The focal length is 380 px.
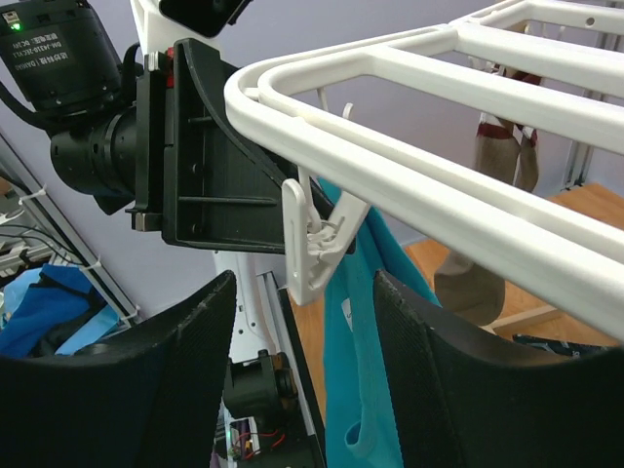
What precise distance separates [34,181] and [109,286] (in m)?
0.236

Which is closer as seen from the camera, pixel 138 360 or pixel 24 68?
pixel 138 360

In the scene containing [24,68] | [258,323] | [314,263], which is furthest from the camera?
[258,323]

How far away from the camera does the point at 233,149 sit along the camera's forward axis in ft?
0.582

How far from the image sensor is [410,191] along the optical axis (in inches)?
3.84

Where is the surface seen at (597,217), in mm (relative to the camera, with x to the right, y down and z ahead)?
(555, -28, 714)

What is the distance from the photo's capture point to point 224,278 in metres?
0.134

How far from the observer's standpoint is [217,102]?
0.586ft

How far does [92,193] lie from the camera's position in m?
0.247

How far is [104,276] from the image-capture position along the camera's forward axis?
2.301ft

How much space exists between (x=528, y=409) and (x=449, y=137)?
2.489ft

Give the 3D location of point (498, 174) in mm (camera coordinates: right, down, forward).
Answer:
(156, -48, 306)

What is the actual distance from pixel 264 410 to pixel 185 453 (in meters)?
0.417

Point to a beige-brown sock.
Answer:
(478,288)

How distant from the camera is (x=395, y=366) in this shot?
115 millimetres

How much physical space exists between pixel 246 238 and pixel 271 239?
1.5 centimetres

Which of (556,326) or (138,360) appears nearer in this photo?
(138,360)

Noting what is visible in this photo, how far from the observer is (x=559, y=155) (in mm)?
789
